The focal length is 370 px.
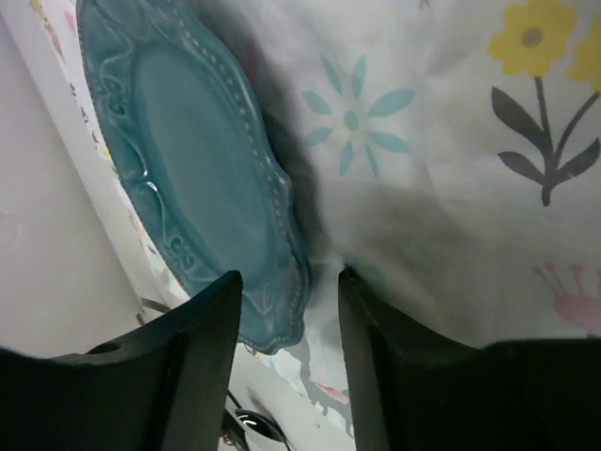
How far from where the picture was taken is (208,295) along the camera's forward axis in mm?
112

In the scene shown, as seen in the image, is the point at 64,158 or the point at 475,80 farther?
the point at 64,158

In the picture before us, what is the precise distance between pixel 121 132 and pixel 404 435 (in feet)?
0.815

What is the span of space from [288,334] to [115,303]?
66.4 centimetres

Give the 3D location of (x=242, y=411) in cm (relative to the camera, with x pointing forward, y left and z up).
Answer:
(41.3, 6.7, -20.5)

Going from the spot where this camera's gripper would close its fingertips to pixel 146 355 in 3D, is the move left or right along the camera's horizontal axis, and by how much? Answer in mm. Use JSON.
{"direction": "left", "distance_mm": 23}

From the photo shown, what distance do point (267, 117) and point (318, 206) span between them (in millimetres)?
39

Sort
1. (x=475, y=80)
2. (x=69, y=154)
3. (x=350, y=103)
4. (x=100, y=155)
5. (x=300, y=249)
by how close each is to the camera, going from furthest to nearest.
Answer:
(x=69, y=154) → (x=100, y=155) → (x=300, y=249) → (x=350, y=103) → (x=475, y=80)

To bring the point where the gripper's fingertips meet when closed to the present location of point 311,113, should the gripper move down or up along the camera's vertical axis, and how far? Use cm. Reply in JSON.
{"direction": "up", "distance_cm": 5.7}

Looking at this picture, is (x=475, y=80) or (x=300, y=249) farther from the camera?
(x=300, y=249)

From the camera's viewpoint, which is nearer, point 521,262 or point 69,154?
point 521,262

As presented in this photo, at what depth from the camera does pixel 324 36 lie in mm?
104

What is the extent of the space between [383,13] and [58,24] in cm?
32.7

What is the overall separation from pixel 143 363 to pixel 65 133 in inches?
23.08

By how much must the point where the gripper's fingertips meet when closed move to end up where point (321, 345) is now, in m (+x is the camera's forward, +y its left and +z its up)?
(0.045, -0.015, -0.042)

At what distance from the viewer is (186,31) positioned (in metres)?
0.121

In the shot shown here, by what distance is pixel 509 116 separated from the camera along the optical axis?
0.077m

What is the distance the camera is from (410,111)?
94mm

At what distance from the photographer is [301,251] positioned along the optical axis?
0.442 feet

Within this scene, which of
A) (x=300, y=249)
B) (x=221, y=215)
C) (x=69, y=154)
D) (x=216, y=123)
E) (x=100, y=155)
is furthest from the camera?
(x=69, y=154)

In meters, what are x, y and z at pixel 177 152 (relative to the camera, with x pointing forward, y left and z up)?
(0.225, 0.076, 0.046)

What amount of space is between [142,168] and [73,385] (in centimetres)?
23.5

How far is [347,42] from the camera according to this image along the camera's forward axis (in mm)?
99

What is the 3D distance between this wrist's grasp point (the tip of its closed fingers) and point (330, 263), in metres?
0.018

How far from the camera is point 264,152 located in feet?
0.391

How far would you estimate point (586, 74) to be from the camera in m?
0.065

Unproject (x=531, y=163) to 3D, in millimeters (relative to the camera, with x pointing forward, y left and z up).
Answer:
(78, -49, 14)
